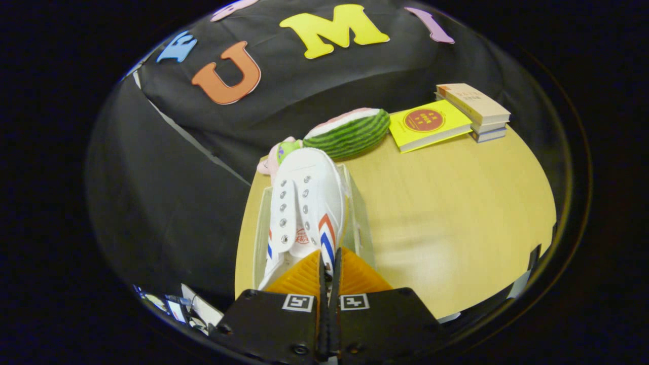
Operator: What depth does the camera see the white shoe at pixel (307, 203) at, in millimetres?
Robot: Approximately 144 mm.
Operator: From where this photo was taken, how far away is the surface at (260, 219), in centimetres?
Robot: Approximately 26.9 cm.
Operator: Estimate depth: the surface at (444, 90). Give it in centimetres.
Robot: Approximately 37.7 cm.
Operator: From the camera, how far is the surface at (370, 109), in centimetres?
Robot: Approximately 45.4 cm.
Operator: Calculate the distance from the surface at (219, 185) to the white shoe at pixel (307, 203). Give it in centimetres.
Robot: Approximately 84.8 cm.
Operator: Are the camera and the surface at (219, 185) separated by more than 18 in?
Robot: Yes.
